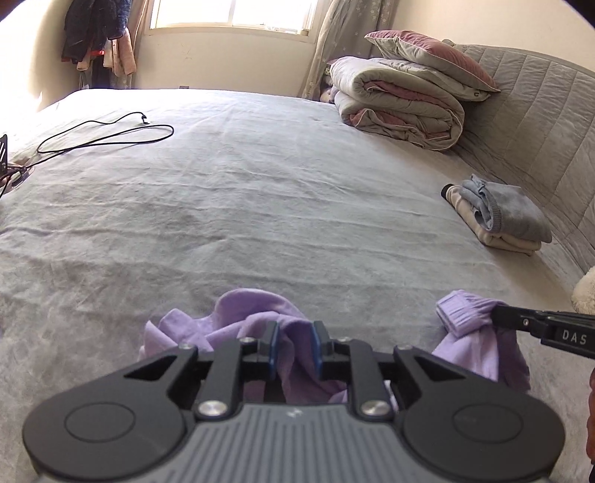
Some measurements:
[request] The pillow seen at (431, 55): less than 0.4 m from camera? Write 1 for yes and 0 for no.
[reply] 0
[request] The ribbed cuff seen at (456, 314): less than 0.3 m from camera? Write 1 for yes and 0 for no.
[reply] 1
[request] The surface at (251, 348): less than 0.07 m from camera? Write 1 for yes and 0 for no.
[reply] 0
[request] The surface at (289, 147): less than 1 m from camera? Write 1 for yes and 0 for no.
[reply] 1
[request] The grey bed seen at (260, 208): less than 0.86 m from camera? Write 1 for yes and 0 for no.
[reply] 1
